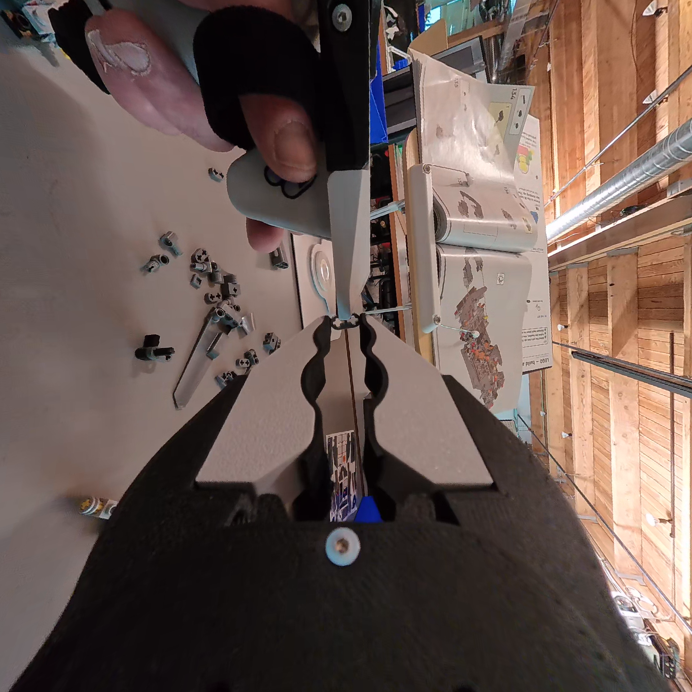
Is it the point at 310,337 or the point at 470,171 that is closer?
the point at 310,337

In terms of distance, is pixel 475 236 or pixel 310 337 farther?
pixel 475 236

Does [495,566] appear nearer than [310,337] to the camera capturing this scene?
Yes

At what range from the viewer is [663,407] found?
344.9 cm

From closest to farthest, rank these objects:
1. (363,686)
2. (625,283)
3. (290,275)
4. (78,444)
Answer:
(363,686)
(78,444)
(290,275)
(625,283)

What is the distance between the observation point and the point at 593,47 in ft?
11.976

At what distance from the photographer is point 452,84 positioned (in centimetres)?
39.6

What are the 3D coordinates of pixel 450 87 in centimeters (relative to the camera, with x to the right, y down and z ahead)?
(14.2, -35.2, 39.5)

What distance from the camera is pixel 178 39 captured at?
0.333ft

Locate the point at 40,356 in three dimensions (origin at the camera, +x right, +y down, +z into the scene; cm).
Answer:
(-14.1, 0.5, 13.3)

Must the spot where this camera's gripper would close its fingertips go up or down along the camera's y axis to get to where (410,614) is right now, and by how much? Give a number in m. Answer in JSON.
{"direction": "down", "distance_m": 0.054}

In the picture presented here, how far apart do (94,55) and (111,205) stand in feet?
0.273

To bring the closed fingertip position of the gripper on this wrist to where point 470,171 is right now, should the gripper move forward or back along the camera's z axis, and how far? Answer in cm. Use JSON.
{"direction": "forward", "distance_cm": 26.5}

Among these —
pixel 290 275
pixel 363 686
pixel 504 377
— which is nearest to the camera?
pixel 363 686

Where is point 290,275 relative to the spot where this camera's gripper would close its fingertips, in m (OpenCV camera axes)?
(-0.073, -0.078, 0.227)

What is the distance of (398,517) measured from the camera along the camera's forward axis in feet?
0.188

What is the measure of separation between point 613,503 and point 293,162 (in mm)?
6046

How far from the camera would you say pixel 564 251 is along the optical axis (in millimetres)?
3609

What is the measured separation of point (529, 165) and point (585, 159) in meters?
5.953

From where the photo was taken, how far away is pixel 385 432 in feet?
0.244

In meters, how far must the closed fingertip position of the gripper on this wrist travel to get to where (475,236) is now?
0.317

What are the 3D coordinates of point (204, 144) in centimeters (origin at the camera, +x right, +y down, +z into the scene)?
(-6.5, -9.3, 13.3)

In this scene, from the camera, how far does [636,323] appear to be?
3.747m

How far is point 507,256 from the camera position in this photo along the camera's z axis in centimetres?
43.1

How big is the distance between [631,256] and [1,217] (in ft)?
17.484

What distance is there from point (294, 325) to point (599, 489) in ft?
22.503

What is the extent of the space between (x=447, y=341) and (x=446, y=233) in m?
0.140
